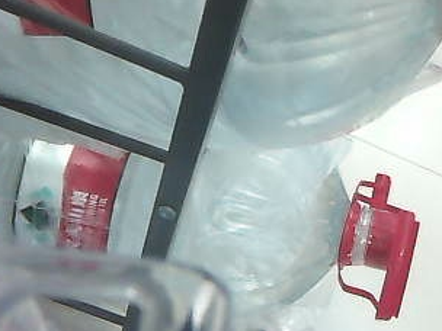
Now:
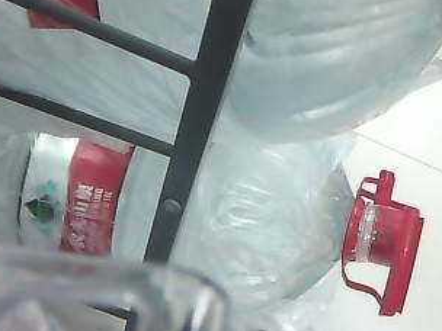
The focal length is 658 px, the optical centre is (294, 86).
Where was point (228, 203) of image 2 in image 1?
[224, 209]
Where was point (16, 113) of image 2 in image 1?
[11, 121]
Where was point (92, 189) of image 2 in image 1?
[87, 195]
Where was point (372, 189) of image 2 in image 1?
[368, 193]
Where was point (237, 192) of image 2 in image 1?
[233, 197]
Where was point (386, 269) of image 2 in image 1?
[382, 272]
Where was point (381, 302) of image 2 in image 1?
[377, 306]
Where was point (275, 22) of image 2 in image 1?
[268, 28]
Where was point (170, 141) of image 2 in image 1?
[165, 147]
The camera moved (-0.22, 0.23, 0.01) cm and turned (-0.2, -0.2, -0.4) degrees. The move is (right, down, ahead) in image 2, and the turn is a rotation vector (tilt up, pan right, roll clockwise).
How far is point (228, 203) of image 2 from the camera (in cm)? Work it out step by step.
Same point in image 1: (224, 209)
Lens distortion: small
Without the rotation = (224, 209) rotated by (0.2, 0.2, 0.4) degrees = (226, 206)
Parallax in y = 206 - 203 = 3 px, too small to triangulate
Depth by eye ≈ 61.7 cm
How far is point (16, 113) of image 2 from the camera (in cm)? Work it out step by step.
Same point in image 1: (11, 121)
Lens distortion: small
Without the rotation = (11, 121) rotated by (0.2, 0.2, 0.4) degrees = (14, 117)
Parallax in y = 117 - 113 = 4 px, too small to triangulate
Depth by eye ≈ 52.8 cm
